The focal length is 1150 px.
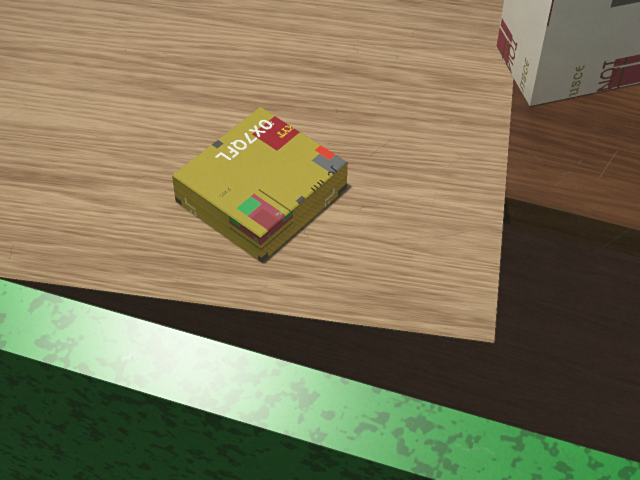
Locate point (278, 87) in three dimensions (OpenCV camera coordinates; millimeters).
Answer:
(-29, -106, 796)

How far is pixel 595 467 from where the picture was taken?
27.6 centimetres

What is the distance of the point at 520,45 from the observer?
0.778m

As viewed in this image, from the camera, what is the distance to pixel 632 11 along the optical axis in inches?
29.24

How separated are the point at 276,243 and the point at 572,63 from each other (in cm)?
23.7

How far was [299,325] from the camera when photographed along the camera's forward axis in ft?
4.821

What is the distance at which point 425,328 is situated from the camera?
2.200 ft

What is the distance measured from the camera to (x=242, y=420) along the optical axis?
0.283 meters

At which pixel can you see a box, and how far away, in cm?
[260,183], 70.5 cm

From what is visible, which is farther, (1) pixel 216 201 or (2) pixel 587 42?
(2) pixel 587 42

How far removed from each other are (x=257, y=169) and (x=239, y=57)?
0.134m

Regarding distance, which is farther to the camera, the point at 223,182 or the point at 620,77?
the point at 620,77

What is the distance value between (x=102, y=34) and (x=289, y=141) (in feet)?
0.626

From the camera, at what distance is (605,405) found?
55.11 inches

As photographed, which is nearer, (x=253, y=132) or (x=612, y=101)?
(x=253, y=132)

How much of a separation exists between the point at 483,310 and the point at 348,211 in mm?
109

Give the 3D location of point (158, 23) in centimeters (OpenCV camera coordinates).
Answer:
(-11.8, -15.8, 83.7)

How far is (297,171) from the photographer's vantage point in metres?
0.712
